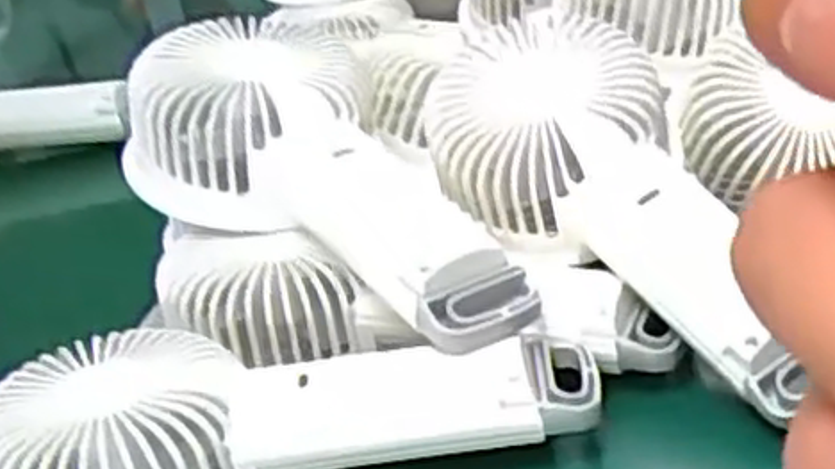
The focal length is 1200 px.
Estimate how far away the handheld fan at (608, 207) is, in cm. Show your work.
Edge pixels: (421, 115), (806, 379)
True span ≈ 15.4 cm
Span in pixels = sqrt((806 - 421)^2 + (379 - 115)^2) = 467 px
Distance = focal length * true span / span in pixels = 1200 * 15.4 / 467 = 39.6 cm
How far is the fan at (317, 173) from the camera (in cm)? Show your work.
Edge pixels: (125, 93), (538, 295)
True span ≈ 15.5 cm
Span in pixels = sqrt((538 - 125)^2 + (295 - 93)^2) = 460 px
Distance = focal length * true span / span in pixels = 1200 * 15.5 / 460 = 40.4 cm
